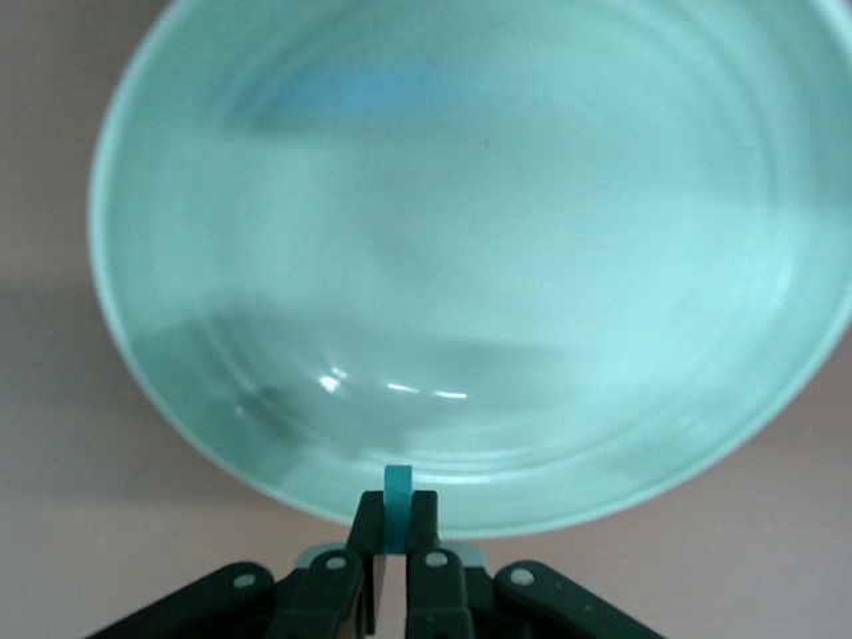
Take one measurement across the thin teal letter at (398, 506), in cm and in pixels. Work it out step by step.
Actual span: about 2.4 cm
Opposite edges: (398, 466), (398, 554)
Span in the image = 554 - 466 = 88 px
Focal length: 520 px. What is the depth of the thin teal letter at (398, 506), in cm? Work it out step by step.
Distance from the camera = focal length * actual span / span in the image = 520 * 2.4 / 88 = 14.2 cm
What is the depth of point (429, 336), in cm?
16.2
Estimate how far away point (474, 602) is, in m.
0.11
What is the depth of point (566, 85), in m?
0.12
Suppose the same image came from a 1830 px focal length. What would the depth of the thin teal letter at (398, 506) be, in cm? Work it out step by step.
Distance from the camera = focal length * actual span / span in the image = 1830 * 2.4 / 88 = 49.9 cm
